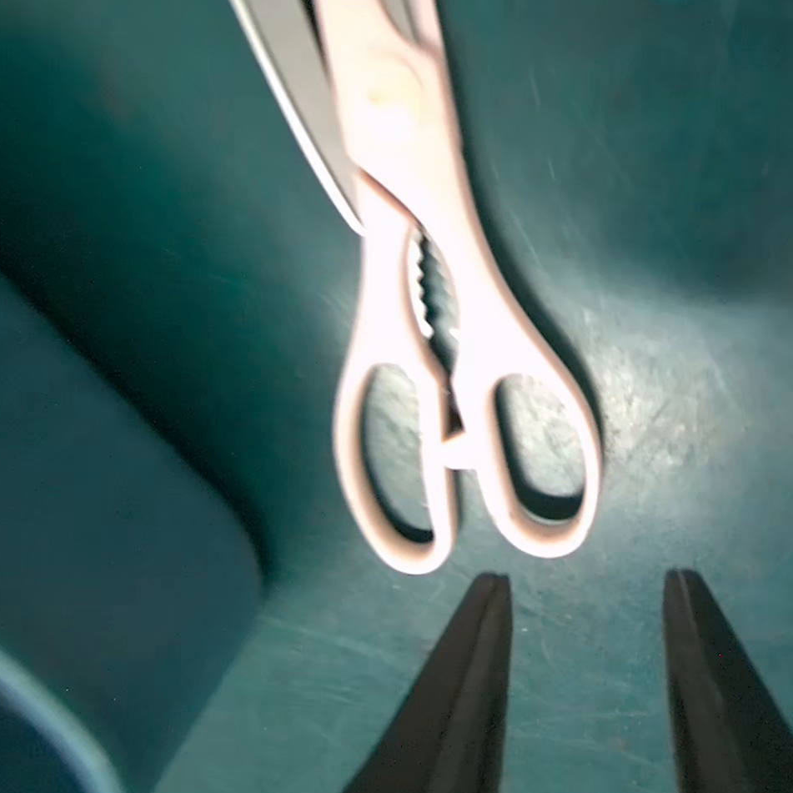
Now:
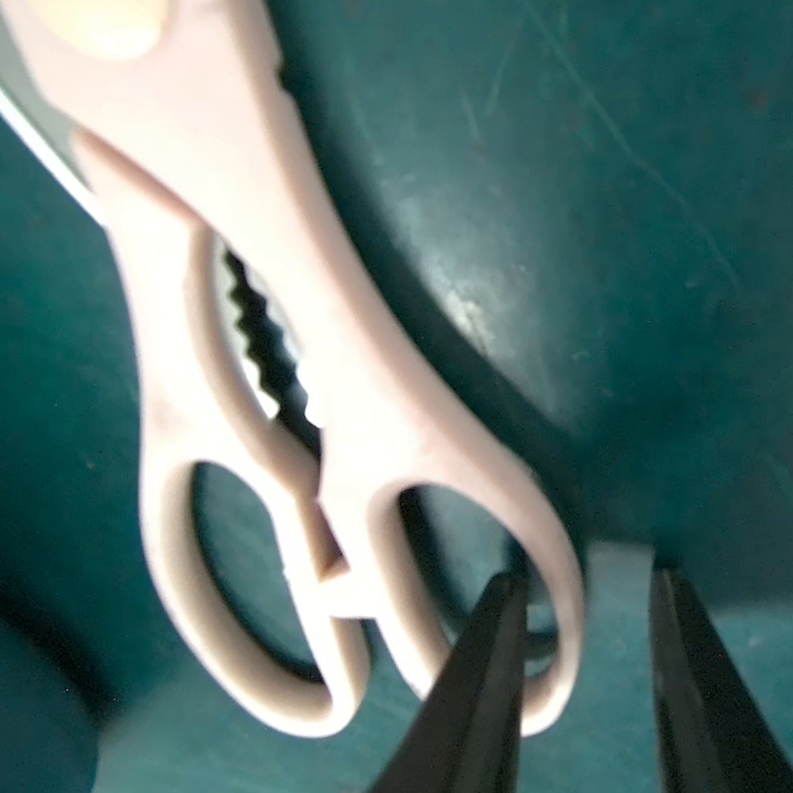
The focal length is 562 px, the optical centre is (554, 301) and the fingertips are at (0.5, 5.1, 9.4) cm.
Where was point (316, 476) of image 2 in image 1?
[448, 375]
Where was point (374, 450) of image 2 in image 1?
[491, 352]
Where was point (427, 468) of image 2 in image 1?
[522, 366]
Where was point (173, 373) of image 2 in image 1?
[377, 308]
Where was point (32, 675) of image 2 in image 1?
[232, 534]
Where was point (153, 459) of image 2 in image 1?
[353, 362]
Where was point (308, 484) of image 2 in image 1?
[443, 379]
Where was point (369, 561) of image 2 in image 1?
[480, 426]
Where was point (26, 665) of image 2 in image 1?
[228, 527]
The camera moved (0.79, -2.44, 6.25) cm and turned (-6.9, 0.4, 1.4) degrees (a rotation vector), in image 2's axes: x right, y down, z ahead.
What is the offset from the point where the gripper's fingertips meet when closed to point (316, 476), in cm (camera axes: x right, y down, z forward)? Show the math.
Same point in image 1: (448, 375)
Lens distortion: small
Without the rotation = (448, 375) rotated by (6.9, -0.4, -1.4) degrees = (446, 310)
Shift in y = 310 - 476 = -166 px
Pixels from centre = 310 - 301 = 9 px
Depth = (focal length * move down - pixels from centre * move ahead) / shift = (562 * (-2.44) - 9 * 6.25) / (-166) = (-1371.28 - 56.25) / (-166) = -1427.53 / (-166) = 8.6 cm
Right of the camera ≈ -3.7 cm
Down from the camera ≈ 2.5 cm
From the fingertips = (right, down, depth) - fingertips = (-3.7, 2.5, 8.6) - (0.5, 5.1, 9.4) = (-4.2, -2.6, -0.8) cm
Is that point where the fingertips would close? no
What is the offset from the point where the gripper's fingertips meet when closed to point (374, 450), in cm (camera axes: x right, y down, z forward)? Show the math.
Same point in image 1: (491, 352)
Lens distortion: small
Without the rotation = (491, 352) rotated by (6.9, -0.4, -1.4) degrees = (488, 286)
Shift in y = 286 - 450 = -164 px
Pixels from centre = 286 - 301 = -15 px
Depth = (focal length * move down - pixels from centre * move ahead) / shift = (562 * (-2.44) - (-15) * 6.25) / (-164) = (-1371.28 - (-93.75)) / (-164) = -1277.53 / (-164) = 7.8 cm
Right of the camera ≈ -2.5 cm
Down from the camera ≈ 1.9 cm
From the fingertips = (right, down, depth) - fingertips = (-2.5, 1.9, 7.8) - (0.5, 5.1, 9.4) = (-3.0, -3.2, -1.6) cm
Is that point where the fingertips would close? no
